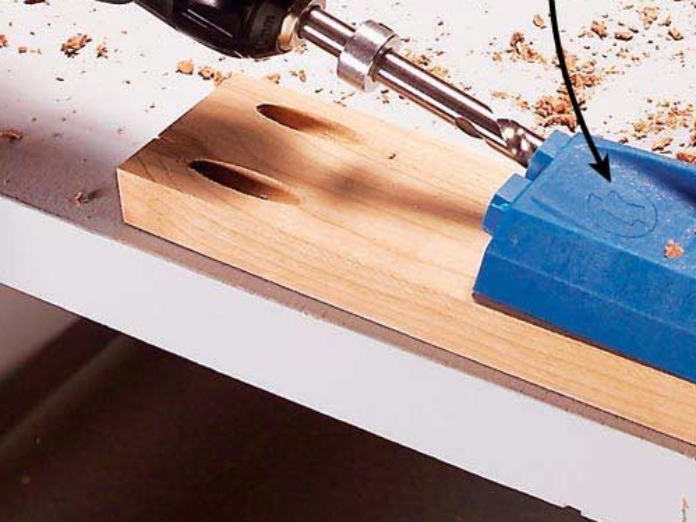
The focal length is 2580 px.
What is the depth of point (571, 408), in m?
0.853
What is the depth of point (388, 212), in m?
0.899
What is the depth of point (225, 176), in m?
0.912
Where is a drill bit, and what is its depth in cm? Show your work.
Pixel: (410, 80)
Edge pixels: (299, 14), (534, 152)
Span in the image = sqrt((534 - 299)^2 + (152 - 14)^2) = 273 px
Physical span ≈ 9.6 cm
Distance = focal length * physical span / span in the image = 2580 * 9.6 / 273 = 90.7 cm
